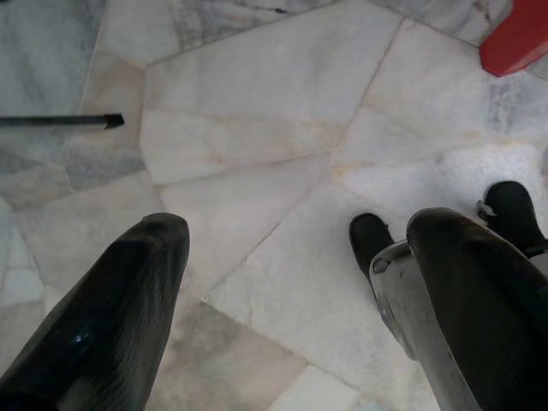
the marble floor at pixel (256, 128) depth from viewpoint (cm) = 65
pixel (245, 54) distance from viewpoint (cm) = 64
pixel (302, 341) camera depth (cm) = 65
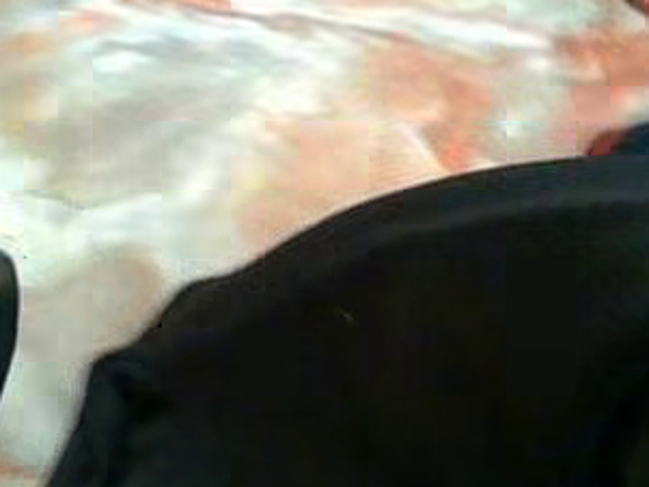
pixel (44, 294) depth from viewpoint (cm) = 27
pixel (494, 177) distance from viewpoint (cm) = 13
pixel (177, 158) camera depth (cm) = 34
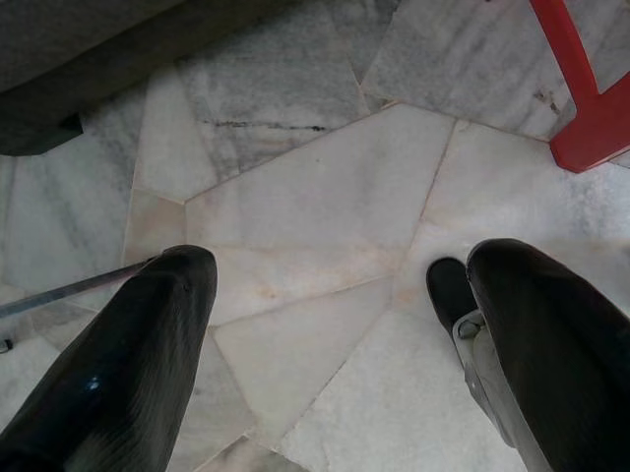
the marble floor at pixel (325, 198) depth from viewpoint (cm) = 67
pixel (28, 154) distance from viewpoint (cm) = 79
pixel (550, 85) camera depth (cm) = 59
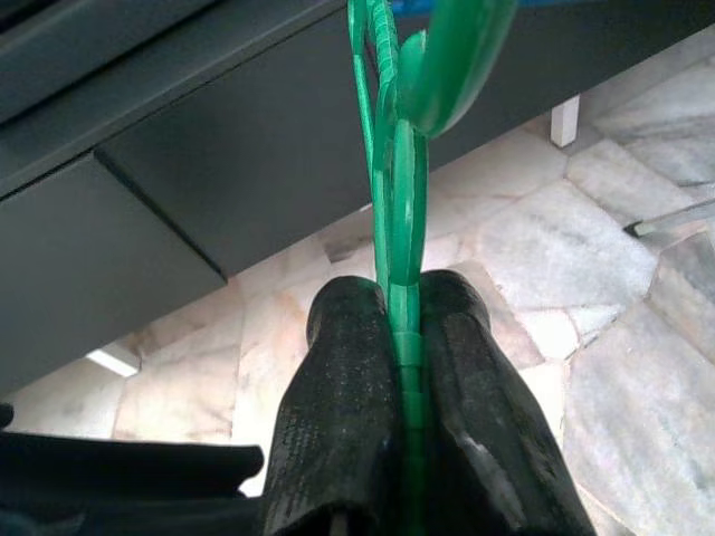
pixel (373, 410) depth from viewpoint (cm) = 6
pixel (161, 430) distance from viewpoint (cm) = 94
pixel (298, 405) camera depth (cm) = 6
